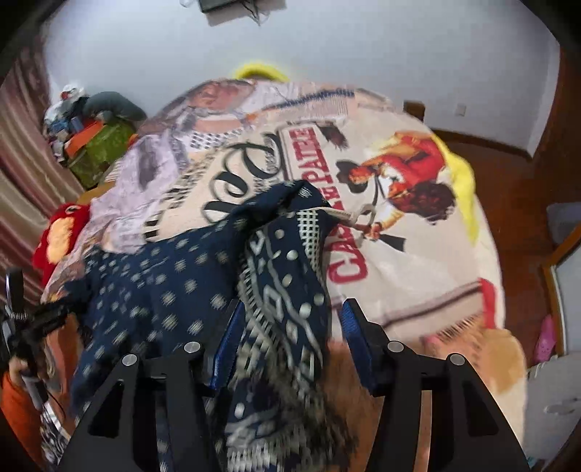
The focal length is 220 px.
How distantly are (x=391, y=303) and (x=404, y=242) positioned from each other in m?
0.068

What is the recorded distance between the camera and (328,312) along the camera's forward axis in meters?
0.175

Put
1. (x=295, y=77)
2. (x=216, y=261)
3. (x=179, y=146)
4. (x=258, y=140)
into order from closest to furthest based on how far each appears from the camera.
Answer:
(x=216, y=261) < (x=258, y=140) < (x=179, y=146) < (x=295, y=77)

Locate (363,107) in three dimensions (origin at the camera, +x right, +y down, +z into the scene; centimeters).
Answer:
(12.9, -25.2, 33.9)

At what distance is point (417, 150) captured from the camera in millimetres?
267

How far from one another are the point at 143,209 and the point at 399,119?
1.559 feet

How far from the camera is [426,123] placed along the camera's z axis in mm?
1116

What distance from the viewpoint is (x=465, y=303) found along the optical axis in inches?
5.91

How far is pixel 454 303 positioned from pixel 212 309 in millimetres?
207

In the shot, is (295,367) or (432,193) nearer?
(295,367)

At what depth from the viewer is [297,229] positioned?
17.5 cm

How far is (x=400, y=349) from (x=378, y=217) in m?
0.183

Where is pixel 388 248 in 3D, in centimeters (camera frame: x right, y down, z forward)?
(9.5, 0.3, 20.8)

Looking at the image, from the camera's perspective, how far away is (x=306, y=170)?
27.2 centimetres

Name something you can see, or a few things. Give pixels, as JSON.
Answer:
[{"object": "curtain", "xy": [21, 153]}]

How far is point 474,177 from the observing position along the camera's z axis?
944 mm

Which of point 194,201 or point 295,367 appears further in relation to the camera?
point 194,201

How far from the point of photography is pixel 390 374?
2.52 inches
